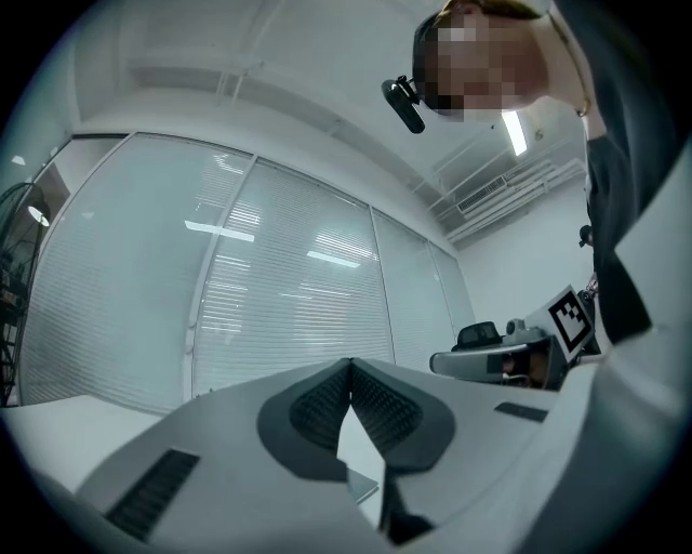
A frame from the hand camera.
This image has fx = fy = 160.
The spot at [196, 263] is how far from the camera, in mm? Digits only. 577
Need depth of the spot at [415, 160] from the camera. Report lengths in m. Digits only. 2.046
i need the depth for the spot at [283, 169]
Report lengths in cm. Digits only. 109.8
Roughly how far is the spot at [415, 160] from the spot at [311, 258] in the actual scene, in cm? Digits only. 232.8
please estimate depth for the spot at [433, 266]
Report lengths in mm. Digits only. 1876
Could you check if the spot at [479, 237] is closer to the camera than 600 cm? Yes
